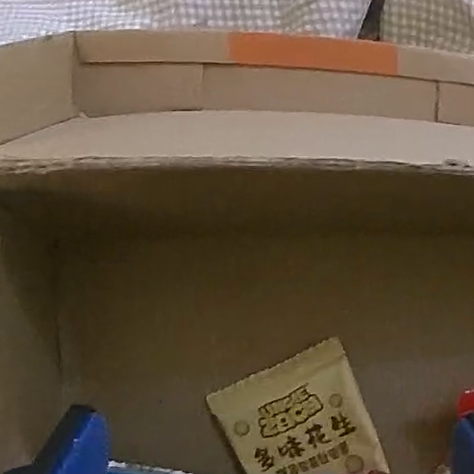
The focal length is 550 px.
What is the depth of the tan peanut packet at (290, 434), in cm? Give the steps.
Physical size ≈ 5.7 cm
Opposite edges: (235, 458), (364, 403)
Size in the image = √((364 - 235)² + (458 - 403)²) = 140 px
Depth = focal length × physical size / size in the image = 550 × 5.7 / 140 = 22.4 cm
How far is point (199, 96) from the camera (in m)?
0.281
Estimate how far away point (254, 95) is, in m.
0.287
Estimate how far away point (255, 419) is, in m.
0.215
